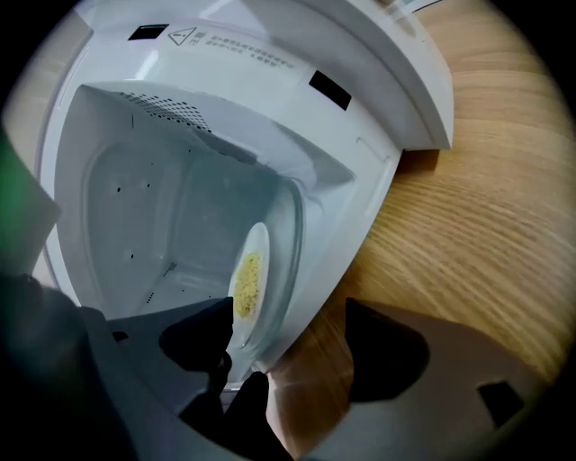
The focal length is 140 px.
Looking at this photo, what's the depth of pixel x=361, y=192? (Unit: centimetres)
6.9
Can you tell if pixel x=396, y=290 is more than 20 centimeters away from the camera?
No
Which is at less depth: pixel x=393, y=152 or pixel x=300, y=321?
pixel x=393, y=152
Checking: how far is pixel x=396, y=290 from pixel x=198, y=193? (Unit: centimetres)
34.3
How far is it from pixel x=300, y=321 over to pixel x=329, y=245? (Unit: centimetres)
6.3
depth of pixel x=198, y=193
(Unit: centimetres)
25.5
